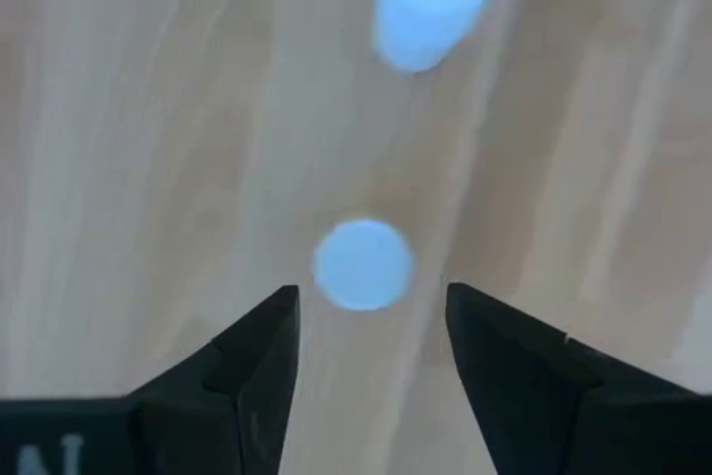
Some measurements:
the white cap near (421, 27) lateral side vs the fingertips ... Right.
up-down alignment to the white cap near (421, 27), tool frame ... 6.8 cm up.
approach-axis distance from the jaw tips to the white cap near (421, 27) ... 4.1 cm.
